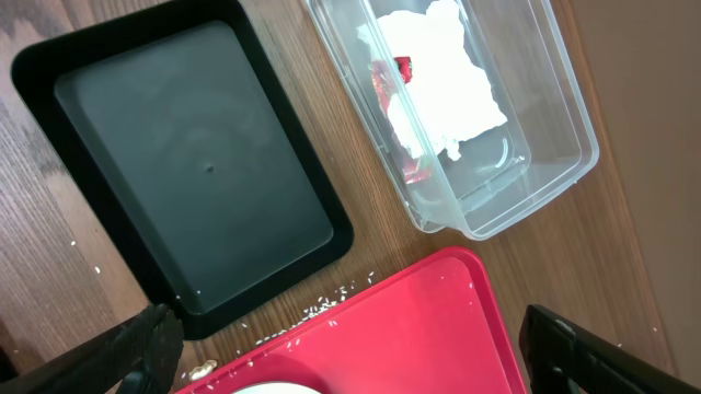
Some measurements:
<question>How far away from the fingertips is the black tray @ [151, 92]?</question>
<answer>roughly 32.5 cm</answer>
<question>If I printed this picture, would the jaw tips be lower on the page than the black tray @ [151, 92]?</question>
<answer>yes</answer>
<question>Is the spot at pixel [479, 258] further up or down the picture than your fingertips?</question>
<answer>up</answer>
